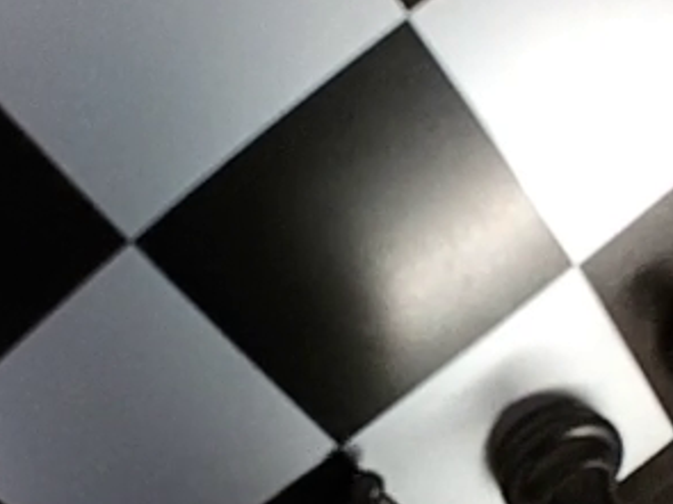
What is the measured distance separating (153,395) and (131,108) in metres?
0.028

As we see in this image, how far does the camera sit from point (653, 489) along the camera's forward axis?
0.306 ft

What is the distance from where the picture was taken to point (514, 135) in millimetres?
71

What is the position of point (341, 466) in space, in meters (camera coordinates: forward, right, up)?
(0.081, 0.001, -0.023)

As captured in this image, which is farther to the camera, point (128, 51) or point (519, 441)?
point (519, 441)

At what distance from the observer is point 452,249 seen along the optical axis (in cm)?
7.4

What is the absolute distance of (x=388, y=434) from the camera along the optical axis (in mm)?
81

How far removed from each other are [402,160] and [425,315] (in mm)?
16

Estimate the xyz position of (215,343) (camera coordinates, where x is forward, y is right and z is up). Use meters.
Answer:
(0.073, -0.012, -0.009)

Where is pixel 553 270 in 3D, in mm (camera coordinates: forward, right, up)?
(77, 22, -2)

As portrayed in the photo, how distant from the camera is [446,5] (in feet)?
0.213

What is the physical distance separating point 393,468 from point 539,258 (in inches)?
1.10

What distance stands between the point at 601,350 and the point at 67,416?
0.058m

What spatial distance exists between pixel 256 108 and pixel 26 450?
0.137 feet

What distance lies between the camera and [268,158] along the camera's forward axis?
0.220 ft

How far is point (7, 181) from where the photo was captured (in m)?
0.063

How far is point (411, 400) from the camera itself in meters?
0.080

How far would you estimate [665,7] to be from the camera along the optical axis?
2.71 inches

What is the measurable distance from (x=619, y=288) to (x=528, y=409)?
0.017 meters
